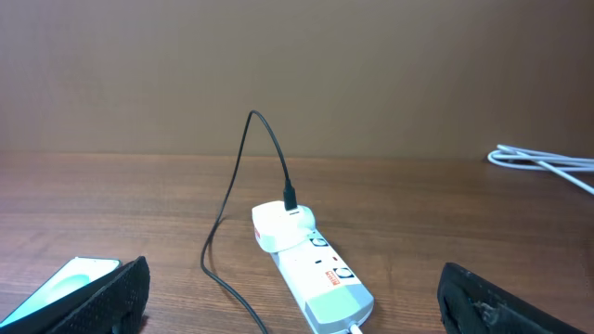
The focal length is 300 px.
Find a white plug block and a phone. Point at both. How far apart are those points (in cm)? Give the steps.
White plug block: pixel (283, 226), depth ~ 33.6 cm
Phone: pixel (83, 269), depth ~ 34.7 cm
Offset across the image ~ 23.9 cm
Depth offset = 34.7 - 33.6 = 1.1 cm
Straight-line distance = sqrt(offset across the image**2 + depth offset**2) = sqrt(23.9**2 + 1.1**2) = 23.9 cm
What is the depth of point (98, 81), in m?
0.630
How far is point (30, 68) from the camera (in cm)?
63.4
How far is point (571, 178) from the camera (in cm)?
50.7
